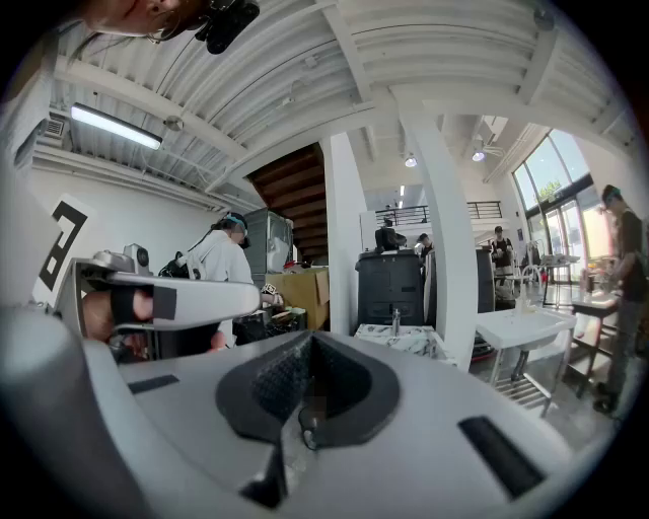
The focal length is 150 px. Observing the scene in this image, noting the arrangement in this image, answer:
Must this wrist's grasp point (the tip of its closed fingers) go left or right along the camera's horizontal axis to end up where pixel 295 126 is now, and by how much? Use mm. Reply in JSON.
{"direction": "left", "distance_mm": 219}

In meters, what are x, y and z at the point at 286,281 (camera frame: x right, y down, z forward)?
(-0.249, 0.185, 1.239)

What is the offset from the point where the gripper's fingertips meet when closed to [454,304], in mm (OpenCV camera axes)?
(819, 216, 593)

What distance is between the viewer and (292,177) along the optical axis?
213.6cm

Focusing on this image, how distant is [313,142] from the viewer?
1.496 meters

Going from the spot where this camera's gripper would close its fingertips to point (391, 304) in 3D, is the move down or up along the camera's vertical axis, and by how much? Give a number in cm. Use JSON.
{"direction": "down", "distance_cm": 31.6}

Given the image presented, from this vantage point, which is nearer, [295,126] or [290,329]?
[290,329]

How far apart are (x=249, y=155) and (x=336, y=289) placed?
6.158ft

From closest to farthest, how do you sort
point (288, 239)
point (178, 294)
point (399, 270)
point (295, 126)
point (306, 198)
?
point (178, 294) < point (399, 270) < point (295, 126) < point (288, 239) < point (306, 198)

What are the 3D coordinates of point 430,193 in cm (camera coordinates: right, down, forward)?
(77.8, -45.1, 85.8)

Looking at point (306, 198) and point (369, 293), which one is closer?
point (369, 293)

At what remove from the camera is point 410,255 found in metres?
1.123

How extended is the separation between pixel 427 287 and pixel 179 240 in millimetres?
3684

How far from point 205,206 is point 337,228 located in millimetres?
2805

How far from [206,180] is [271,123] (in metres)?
1.561

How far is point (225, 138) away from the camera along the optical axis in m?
1.425

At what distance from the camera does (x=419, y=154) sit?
0.884 metres

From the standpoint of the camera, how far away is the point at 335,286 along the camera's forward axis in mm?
1278

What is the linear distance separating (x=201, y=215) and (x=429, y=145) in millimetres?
3542

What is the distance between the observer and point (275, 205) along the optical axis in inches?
100.53

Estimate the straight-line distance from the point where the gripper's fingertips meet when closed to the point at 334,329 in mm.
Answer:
1279

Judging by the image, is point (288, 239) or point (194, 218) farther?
point (194, 218)

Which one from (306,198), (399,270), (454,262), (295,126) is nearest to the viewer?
(454,262)

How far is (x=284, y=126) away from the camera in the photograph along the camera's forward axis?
4.635 ft

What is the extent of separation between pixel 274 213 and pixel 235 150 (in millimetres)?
1002

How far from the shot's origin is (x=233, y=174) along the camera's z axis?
1.923 metres

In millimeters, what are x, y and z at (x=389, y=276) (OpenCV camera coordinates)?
(592, 140, 1163)
